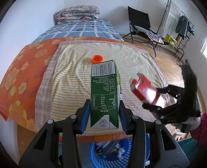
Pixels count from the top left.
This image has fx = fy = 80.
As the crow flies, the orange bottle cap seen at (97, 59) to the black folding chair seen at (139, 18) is 158 cm.
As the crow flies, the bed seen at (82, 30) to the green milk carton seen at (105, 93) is 86 cm.
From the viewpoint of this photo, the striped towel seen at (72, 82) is 26 cm away.
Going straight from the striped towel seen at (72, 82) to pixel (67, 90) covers 3 cm.
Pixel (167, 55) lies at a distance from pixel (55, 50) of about 229 cm.
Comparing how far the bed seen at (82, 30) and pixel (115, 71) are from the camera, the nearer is pixel (115, 71).
